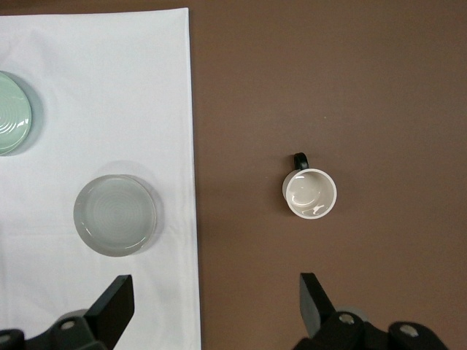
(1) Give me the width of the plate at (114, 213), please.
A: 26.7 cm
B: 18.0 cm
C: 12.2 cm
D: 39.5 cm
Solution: B
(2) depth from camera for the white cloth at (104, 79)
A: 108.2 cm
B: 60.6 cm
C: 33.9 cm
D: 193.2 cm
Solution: B
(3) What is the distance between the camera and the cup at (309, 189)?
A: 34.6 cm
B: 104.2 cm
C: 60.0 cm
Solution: C
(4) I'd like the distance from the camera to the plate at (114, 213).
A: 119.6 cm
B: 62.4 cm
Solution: B
